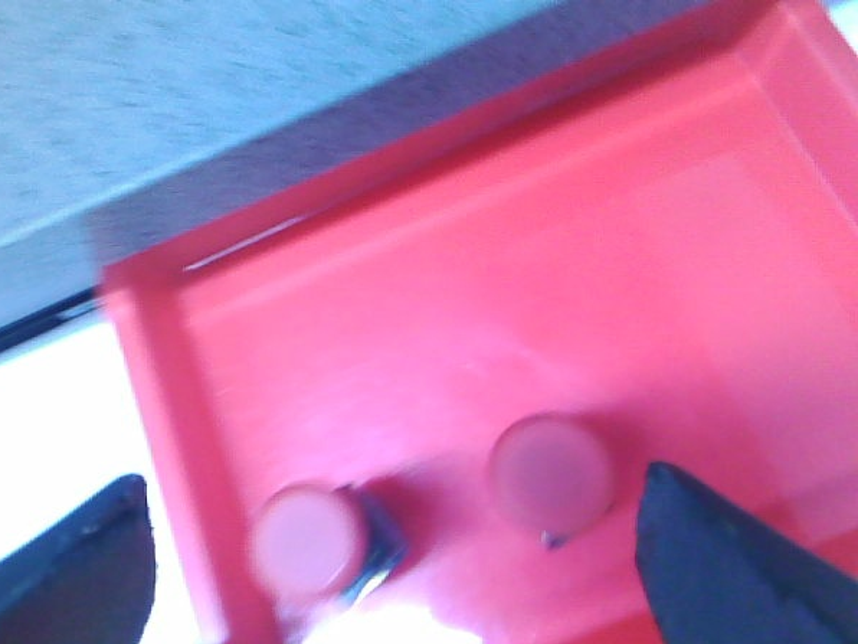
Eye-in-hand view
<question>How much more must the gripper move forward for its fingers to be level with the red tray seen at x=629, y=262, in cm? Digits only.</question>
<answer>20.4</answer>
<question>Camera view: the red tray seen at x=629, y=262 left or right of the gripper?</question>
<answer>right</answer>
